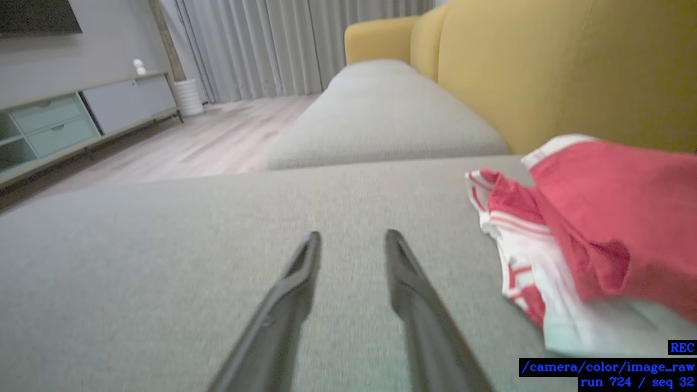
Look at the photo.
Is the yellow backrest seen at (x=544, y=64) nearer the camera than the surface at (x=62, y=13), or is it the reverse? the yellow backrest seen at (x=544, y=64)
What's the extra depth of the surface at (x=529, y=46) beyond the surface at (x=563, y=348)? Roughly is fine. 38 cm
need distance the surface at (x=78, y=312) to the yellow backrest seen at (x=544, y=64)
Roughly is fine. 74 cm
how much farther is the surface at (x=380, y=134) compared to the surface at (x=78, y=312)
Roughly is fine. 39 cm
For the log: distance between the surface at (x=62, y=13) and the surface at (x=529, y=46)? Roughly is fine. 301 cm
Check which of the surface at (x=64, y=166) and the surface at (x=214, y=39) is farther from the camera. the surface at (x=214, y=39)
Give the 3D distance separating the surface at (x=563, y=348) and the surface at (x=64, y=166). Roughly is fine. 294 cm
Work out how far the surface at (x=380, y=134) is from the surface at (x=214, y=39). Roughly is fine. 371 cm
